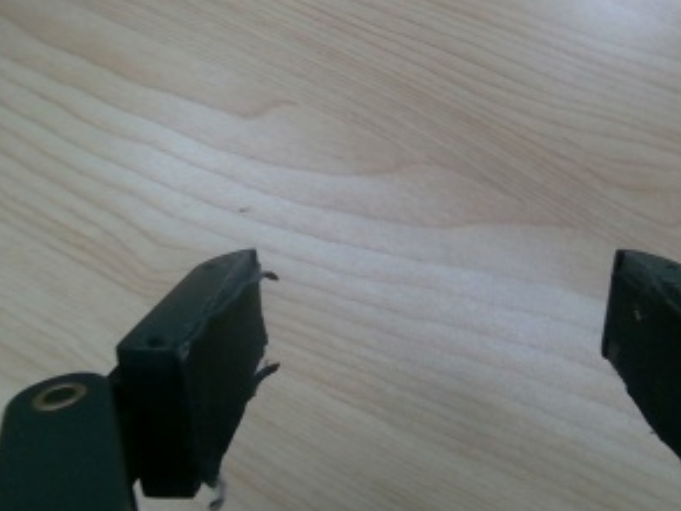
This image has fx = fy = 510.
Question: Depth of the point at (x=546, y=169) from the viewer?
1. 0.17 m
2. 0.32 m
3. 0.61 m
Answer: 1

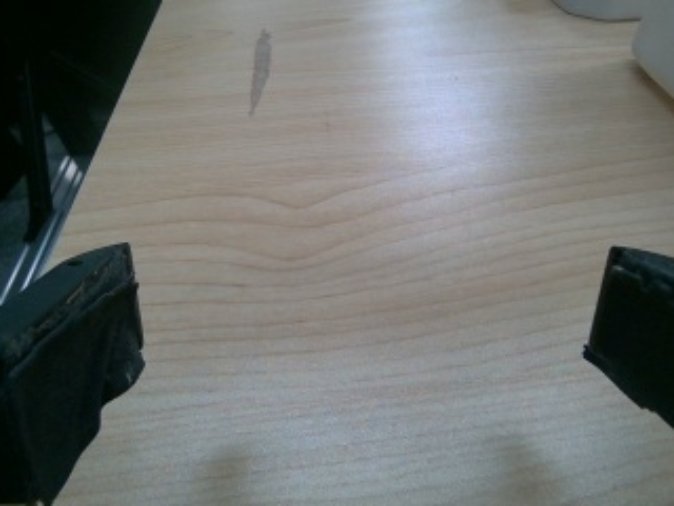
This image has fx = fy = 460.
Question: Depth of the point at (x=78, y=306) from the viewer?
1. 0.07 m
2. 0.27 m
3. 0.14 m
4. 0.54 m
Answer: 1

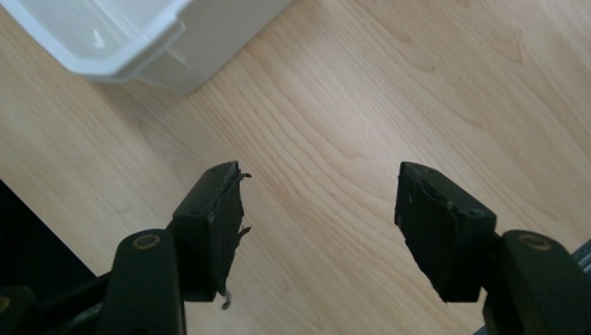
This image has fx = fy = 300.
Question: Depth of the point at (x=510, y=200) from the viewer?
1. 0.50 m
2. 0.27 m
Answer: 2

